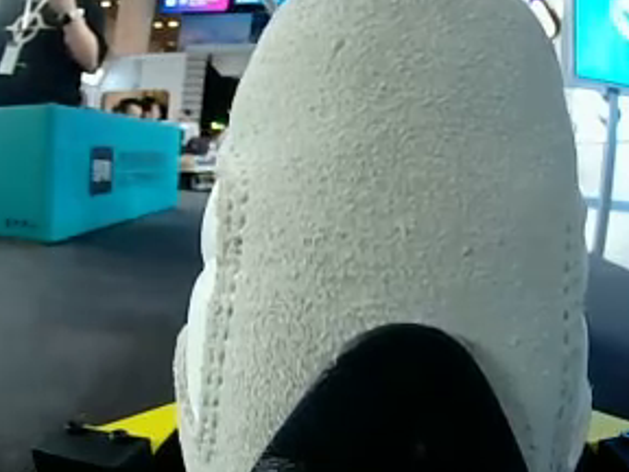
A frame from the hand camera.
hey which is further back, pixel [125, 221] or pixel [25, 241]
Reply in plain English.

Pixel [125, 221] is more distant.

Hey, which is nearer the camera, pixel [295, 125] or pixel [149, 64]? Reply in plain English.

Should be pixel [295, 125].

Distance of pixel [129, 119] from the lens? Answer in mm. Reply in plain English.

Maybe 572mm.

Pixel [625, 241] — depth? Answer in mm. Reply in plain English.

Maybe 2770mm.

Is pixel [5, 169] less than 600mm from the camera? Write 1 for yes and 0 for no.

1

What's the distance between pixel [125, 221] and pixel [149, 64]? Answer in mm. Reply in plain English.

It comes to 6118mm.

